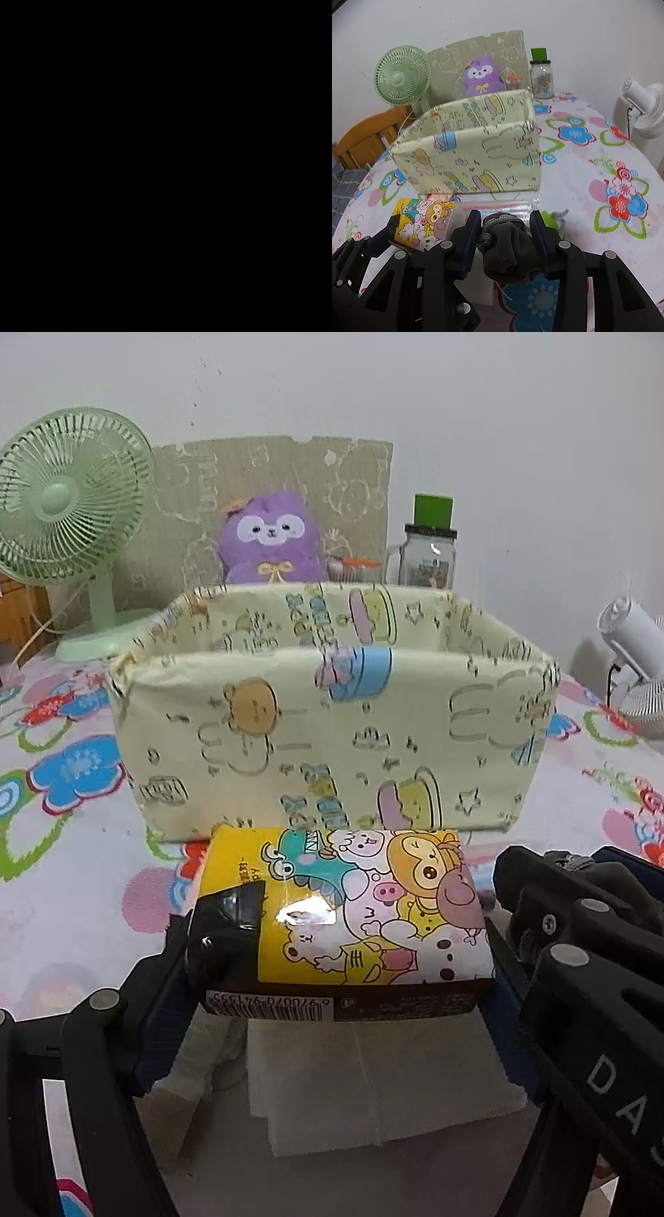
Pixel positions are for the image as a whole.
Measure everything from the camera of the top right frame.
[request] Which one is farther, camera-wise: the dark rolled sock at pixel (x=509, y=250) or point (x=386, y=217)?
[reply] Point (x=386, y=217)
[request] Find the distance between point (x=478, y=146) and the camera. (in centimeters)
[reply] Approximately 16.0 centimeters
